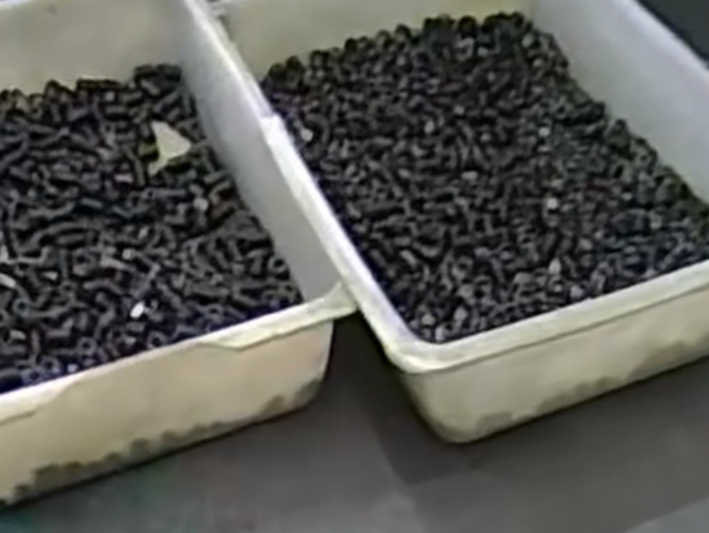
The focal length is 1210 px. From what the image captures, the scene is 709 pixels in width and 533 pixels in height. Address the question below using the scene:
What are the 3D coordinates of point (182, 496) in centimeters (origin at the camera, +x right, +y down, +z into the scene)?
(-4.9, 6.6, 34.5)

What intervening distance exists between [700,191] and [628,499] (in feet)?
0.354

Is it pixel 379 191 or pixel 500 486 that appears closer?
pixel 500 486

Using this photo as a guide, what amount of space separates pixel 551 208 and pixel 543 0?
3.82 inches

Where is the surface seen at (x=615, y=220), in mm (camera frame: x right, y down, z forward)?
(82, -14, 374)

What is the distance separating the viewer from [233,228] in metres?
0.396

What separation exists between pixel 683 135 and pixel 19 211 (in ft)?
0.715

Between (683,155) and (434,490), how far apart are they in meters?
0.139

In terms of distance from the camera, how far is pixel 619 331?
0.315 metres

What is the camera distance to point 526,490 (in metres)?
0.332

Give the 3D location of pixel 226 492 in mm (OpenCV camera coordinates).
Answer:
(-36, 64, 344)

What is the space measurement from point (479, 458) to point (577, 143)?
12.9cm

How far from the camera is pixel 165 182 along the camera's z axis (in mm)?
426

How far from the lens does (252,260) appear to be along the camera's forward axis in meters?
0.382

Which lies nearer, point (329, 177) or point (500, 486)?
point (500, 486)

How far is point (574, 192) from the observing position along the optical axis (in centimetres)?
38.7

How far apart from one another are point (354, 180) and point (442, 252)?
0.040 meters

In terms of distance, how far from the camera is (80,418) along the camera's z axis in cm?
32.4

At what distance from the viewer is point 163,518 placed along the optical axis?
1.114 feet

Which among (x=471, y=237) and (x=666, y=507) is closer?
(x=666, y=507)

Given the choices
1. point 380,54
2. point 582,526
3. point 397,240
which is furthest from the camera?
point 380,54

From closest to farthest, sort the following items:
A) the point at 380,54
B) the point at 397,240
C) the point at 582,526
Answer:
the point at 582,526, the point at 397,240, the point at 380,54

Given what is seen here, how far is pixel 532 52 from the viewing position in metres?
0.441
